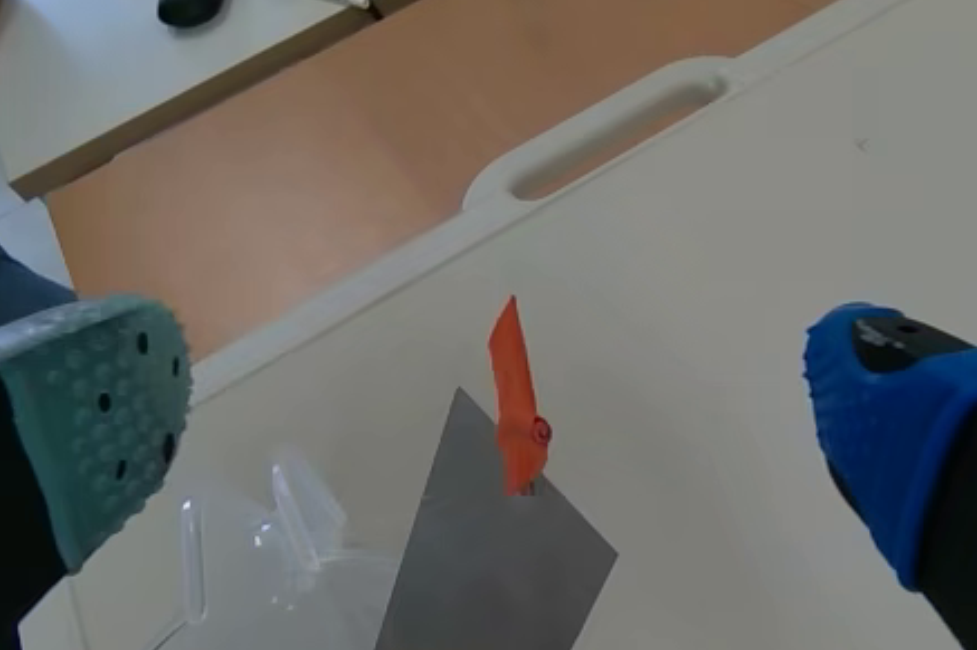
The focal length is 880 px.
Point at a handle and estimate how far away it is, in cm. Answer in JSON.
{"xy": [687, 83], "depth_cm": 37.5}
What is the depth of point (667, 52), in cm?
71.1
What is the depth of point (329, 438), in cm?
30.0
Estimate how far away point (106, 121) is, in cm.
76.1
